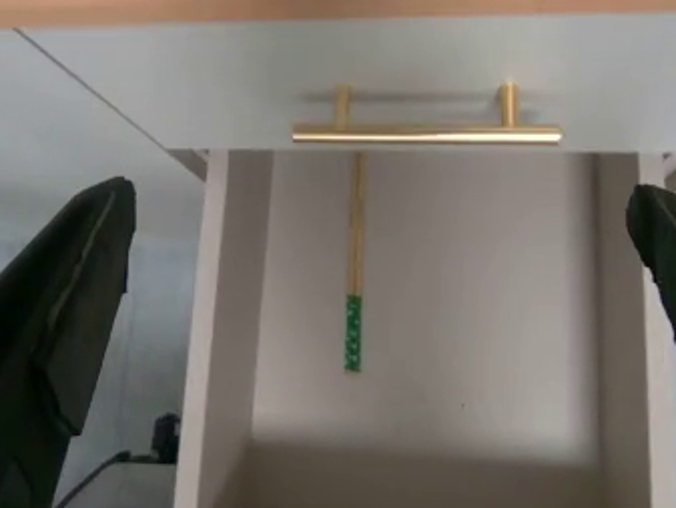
### How far does point (299, 360) lie from the point of view of this shot, in cm? Tell me briefly.
About 64.4 centimetres from the camera.

### Say how far point (508, 424) is from point (486, 364). (in cm) Tell me briefly.
Around 5.7 centimetres, point to point.

### How far back from the lens is point (374, 494), in cm? Tell me briefly.
62.3 centimetres, roughly.

### Depth estimate for point (508, 424), please. (in cm) Tell me briefly.
The camera is 61.6 centimetres from point (508, 424).

### what is distance of point (486, 364) to the camera
(in cm) Tell me briefly.
Its depth is about 63.0 centimetres.

### Estimate the camera's range to point (540, 388). (in cm) Tell me briefly.
61.7 centimetres.

